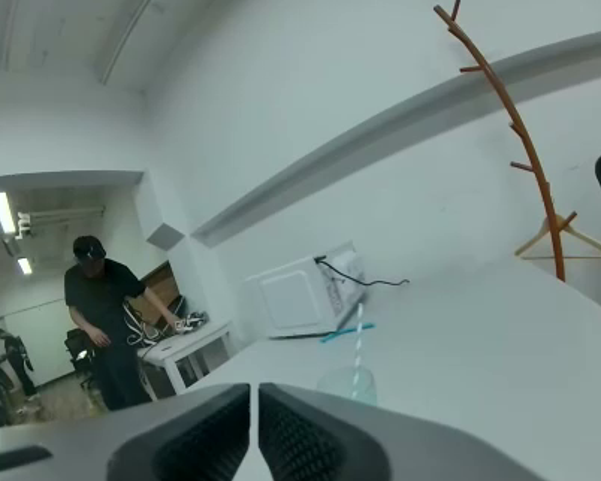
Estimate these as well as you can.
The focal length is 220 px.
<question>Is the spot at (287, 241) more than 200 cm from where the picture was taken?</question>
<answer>no</answer>
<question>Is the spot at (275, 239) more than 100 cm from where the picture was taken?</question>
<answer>yes</answer>
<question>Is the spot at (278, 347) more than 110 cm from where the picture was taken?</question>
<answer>no</answer>
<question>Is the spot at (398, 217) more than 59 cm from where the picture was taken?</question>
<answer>yes</answer>
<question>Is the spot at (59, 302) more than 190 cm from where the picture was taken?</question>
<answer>yes</answer>
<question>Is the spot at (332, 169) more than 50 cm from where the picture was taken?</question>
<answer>yes</answer>
